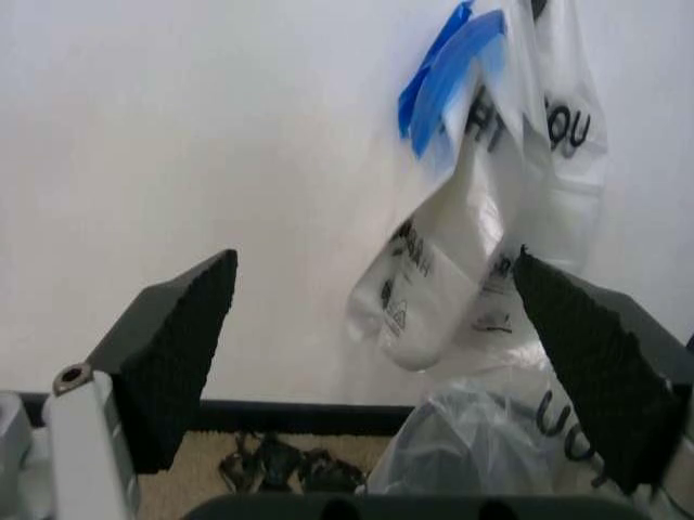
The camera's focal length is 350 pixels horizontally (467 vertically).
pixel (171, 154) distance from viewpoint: 397 millimeters
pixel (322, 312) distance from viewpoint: 509 millimeters
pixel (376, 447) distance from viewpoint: 599 millimeters
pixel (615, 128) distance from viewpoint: 452 millimeters
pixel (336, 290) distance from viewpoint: 498 millimeters
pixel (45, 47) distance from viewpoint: 343 millimeters
